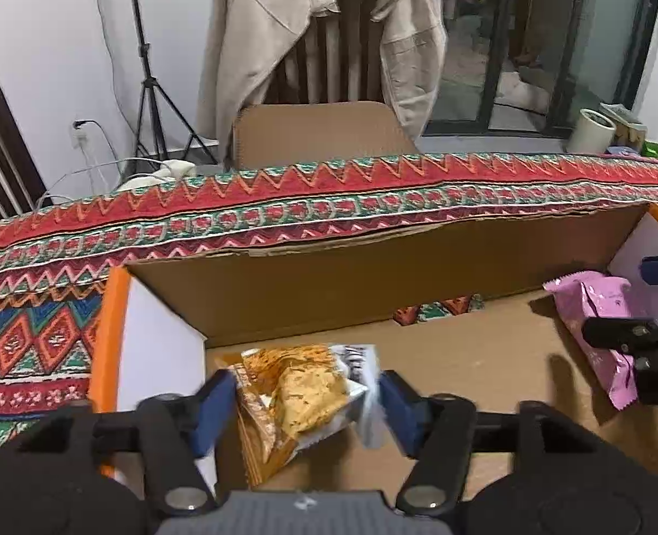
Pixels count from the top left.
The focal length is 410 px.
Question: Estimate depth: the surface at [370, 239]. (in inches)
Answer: Roughly 7.2 inches

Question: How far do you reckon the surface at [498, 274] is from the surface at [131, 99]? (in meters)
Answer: Roughly 1.466 meters

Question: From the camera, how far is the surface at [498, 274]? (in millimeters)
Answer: Roughly 221 millimeters

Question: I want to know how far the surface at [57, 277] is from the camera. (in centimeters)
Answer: Roughly 24.2 centimeters

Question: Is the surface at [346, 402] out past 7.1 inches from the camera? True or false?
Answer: False

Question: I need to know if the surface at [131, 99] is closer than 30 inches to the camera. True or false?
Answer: False

